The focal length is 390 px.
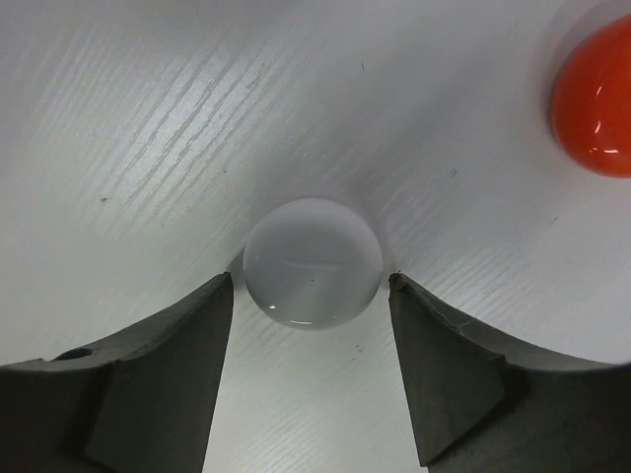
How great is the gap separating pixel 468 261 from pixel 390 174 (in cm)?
4.7

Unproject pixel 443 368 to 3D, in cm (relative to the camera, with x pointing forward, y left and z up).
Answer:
(9.1, -3.0, -3.1)

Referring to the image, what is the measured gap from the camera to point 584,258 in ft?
0.488

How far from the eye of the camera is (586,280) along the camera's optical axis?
15.2 centimetres

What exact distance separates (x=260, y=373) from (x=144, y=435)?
9.9cm

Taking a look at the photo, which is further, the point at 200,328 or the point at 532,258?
the point at 532,258

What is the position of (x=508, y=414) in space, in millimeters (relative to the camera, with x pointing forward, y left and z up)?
(61, -31, -28)

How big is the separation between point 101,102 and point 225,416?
0.460 feet

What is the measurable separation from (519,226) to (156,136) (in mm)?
136

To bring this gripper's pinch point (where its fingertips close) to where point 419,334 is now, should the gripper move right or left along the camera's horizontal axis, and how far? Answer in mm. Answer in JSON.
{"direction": "right", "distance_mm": 32}

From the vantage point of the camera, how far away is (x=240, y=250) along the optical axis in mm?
148

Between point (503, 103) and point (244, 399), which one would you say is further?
point (244, 399)

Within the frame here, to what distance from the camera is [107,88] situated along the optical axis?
0.418ft

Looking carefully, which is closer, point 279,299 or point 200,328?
point 200,328

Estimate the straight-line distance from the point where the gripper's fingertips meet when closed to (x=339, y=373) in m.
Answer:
0.048

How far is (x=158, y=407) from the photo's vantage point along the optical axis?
0.256 ft

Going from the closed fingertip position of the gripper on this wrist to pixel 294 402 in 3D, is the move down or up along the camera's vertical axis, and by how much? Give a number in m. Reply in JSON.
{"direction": "down", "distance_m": 0.058}

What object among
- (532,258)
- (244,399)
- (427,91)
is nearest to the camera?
(427,91)

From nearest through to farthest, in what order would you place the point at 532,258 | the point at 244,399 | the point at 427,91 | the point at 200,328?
the point at 200,328
the point at 427,91
the point at 532,258
the point at 244,399

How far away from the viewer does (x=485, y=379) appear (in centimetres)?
6.9

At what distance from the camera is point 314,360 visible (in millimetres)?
166

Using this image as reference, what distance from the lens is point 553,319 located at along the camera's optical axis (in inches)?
6.24

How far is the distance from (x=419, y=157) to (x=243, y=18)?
2.90 inches

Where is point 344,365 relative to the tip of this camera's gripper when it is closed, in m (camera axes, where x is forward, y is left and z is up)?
(0.017, -0.014, -0.038)

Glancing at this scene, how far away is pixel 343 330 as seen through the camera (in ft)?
0.526

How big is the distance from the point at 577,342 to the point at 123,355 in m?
0.175

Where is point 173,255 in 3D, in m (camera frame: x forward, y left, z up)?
(0.149, 0.055, -0.007)
